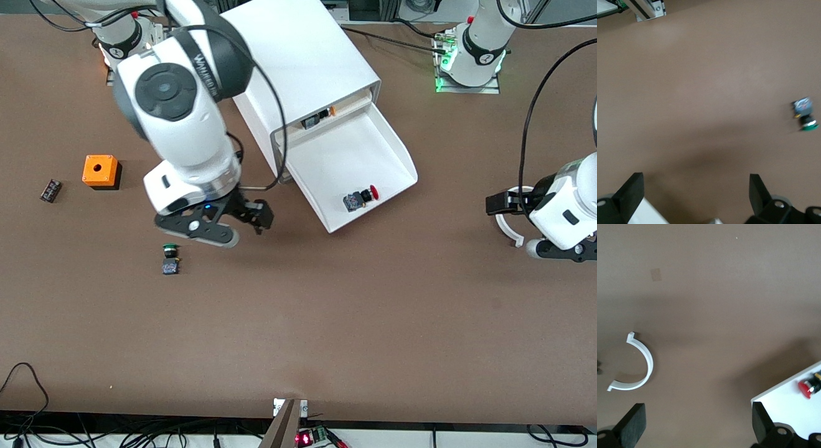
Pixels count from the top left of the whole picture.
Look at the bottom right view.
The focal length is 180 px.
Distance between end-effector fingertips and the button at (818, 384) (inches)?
roughly 13 in
